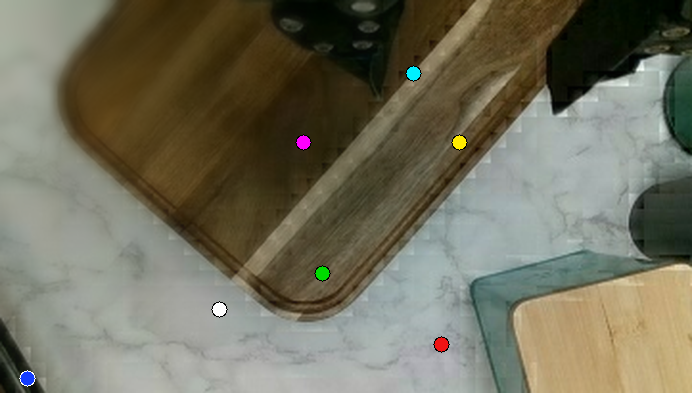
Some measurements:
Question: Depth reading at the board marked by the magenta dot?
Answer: 49.5cm.

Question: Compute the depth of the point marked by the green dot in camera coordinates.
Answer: 49.3cm.

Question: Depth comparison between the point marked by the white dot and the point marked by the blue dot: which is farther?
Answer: The point marked by the white dot.

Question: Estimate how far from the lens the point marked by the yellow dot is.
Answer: 49.2cm.

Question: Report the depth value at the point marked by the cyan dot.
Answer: 49.3cm.

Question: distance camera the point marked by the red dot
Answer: 50.3cm.

